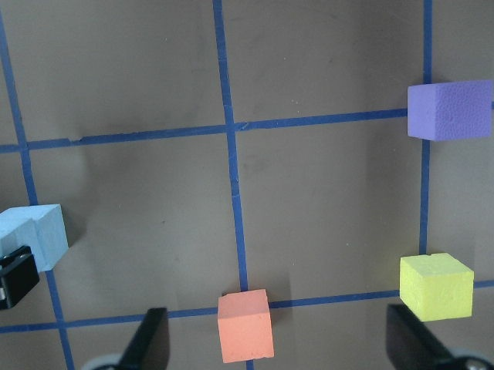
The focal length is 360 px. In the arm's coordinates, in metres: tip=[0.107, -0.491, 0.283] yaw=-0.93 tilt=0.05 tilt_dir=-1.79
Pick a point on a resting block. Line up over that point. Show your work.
Resting block: at (244, 317)
Going straight down, the gripper lands at: (251, 197)
Gap right in the picture: about -0.013 m
Gap up in the picture: about -0.131 m
Picture right, in the arm's axes = (cos(yaw), sin(yaw)) = (cos(-0.93), sin(-0.93)) = (0.598, -0.802)
Picture up, in the arm's axes = (-sin(yaw), cos(yaw)) = (0.802, 0.598)
Move = gap right * picture right + gap up * picture up = -0.013 * (0.598, -0.802) + (-0.131) * (0.802, 0.598) = (-0.113, -0.068) m
Goal = tip + move = (0.107, -0.491) + (-0.113, -0.068) = (-0.006, -0.559) m
Distance to move = sqrt((-0.113)^2 + (-0.068)^2) = 0.132 m
Already lined up (within 0.02 m)? 0.132 >= 0.02, so no
